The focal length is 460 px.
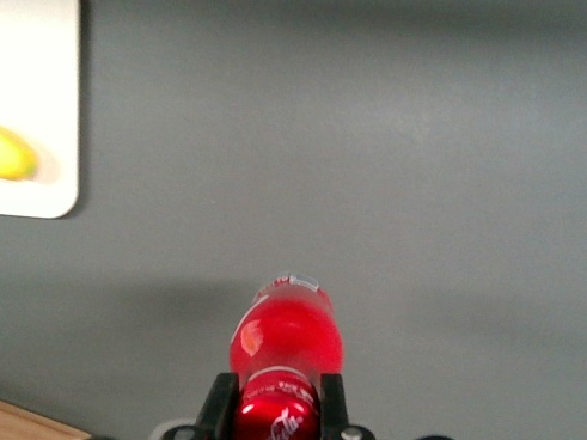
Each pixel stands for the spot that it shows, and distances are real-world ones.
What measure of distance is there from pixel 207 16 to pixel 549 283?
19.75 inches

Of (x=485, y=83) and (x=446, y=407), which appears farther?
(x=446, y=407)

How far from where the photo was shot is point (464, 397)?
562 millimetres

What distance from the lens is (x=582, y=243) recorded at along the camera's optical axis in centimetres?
53.8

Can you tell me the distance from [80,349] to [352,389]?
336 millimetres

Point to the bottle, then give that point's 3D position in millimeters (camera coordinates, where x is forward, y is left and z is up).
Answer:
(282, 348), at (172, 4, -49)

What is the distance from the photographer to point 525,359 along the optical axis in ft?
1.82

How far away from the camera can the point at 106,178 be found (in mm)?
531

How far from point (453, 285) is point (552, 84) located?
0.831 ft

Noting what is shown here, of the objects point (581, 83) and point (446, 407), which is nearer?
point (581, 83)

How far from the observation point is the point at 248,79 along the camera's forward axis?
20.36 inches

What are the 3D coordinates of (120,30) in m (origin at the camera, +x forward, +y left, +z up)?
(0.512, 0.189, 0.206)

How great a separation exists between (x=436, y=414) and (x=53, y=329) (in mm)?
485

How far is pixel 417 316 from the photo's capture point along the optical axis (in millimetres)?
549

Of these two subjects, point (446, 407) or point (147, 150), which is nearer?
point (147, 150)

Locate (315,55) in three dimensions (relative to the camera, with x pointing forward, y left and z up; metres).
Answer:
(0.514, -0.024, 0.180)

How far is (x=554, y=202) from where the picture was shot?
1.746 feet

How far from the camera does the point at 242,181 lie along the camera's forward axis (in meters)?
0.53
